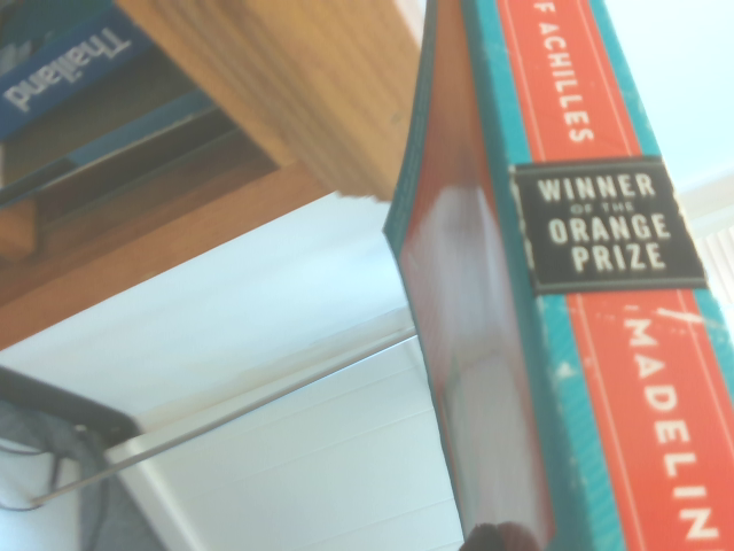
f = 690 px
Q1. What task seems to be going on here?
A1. A book seems to be being moved to or from a wooden shelf.

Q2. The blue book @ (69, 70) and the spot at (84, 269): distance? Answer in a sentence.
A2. It comes to 11.8 cm.

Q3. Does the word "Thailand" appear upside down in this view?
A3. Yes, the word "Thailand" appears upside down.

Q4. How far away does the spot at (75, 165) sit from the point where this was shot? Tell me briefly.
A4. Estimated at 43.0 cm.

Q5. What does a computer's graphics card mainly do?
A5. It produces the images that are shown on the screen.

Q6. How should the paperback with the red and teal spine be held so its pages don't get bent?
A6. Grip it gently, keeping it closed.

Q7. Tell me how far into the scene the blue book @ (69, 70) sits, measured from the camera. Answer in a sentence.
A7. The blue book @ (69, 70) sits about 41.1 cm away.

